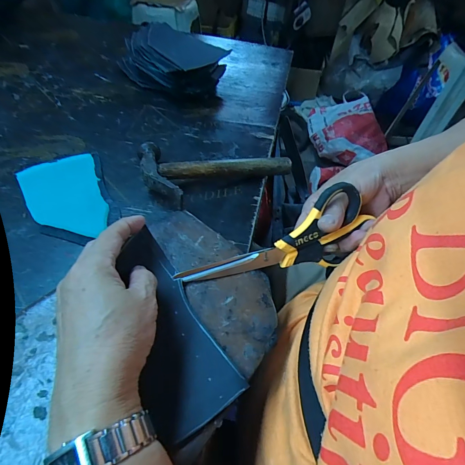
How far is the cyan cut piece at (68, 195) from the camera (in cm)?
35.9
